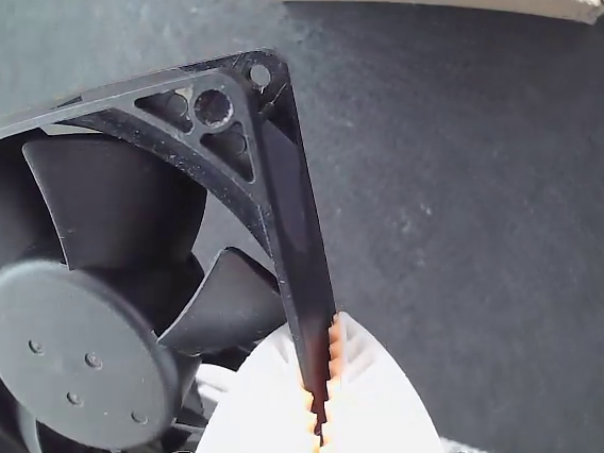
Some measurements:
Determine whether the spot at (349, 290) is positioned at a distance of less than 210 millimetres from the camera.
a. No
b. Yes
a
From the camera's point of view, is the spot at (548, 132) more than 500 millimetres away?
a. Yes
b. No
b
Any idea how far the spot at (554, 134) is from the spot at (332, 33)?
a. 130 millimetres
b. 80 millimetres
a
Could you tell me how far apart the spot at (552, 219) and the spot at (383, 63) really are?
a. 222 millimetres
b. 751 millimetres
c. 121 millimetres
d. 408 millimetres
c
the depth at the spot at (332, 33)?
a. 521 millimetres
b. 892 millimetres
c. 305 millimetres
c
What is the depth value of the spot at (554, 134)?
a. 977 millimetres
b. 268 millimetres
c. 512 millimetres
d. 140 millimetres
b
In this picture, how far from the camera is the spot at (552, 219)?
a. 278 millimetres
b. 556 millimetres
a
